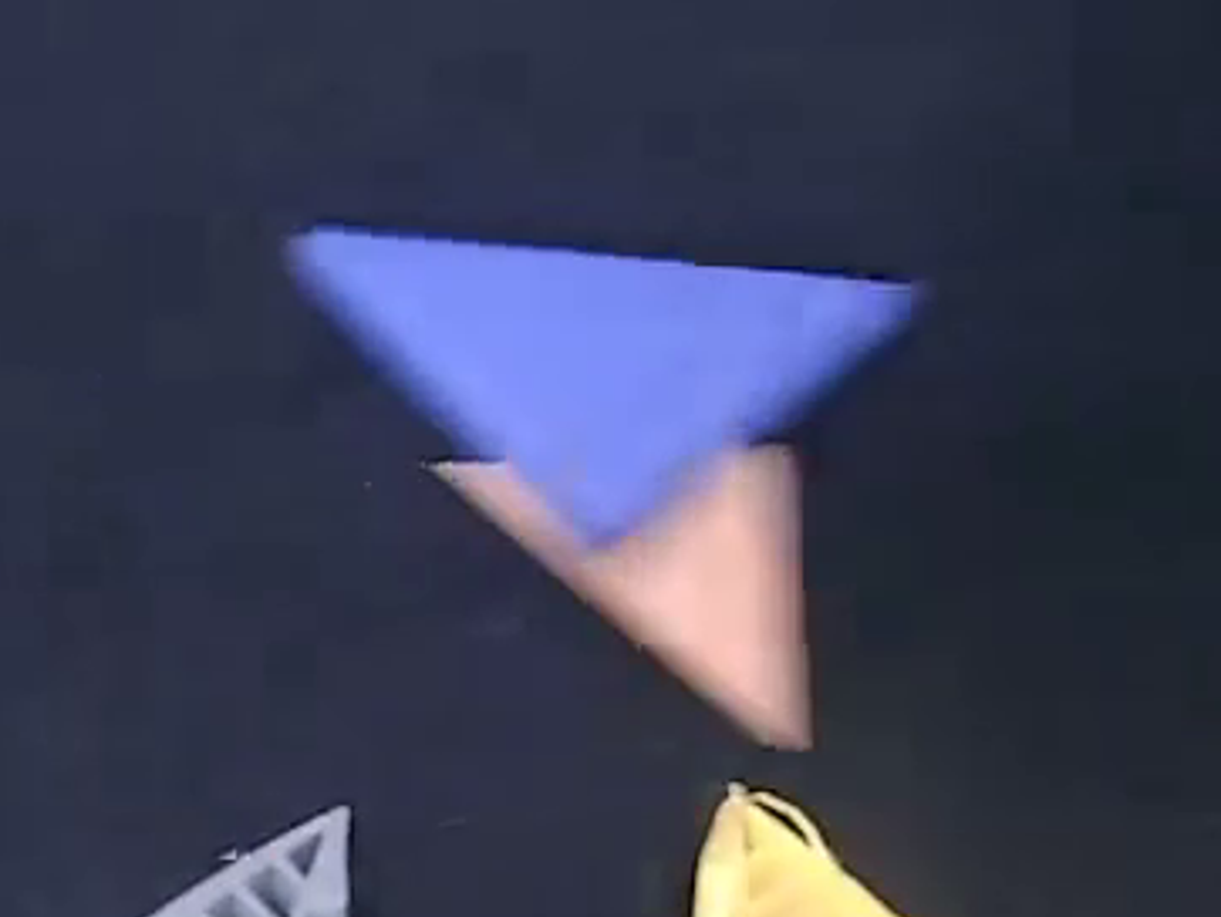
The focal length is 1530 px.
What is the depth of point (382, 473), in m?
0.169
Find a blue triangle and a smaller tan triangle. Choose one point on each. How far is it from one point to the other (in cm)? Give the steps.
Blue triangle: pixel (595, 372), depth ~ 16.6 cm
Smaller tan triangle: pixel (699, 584), depth ~ 17.0 cm
Gap across the image ~ 2.6 cm
Depth gap = 17.0 - 16.6 = 0.4 cm
Distance = sqrt(gap across the image**2 + depth gap**2) = sqrt(2.6**2 + 0.4**2) = 2.6 cm
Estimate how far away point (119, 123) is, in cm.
16.3
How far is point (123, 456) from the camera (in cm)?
16.8
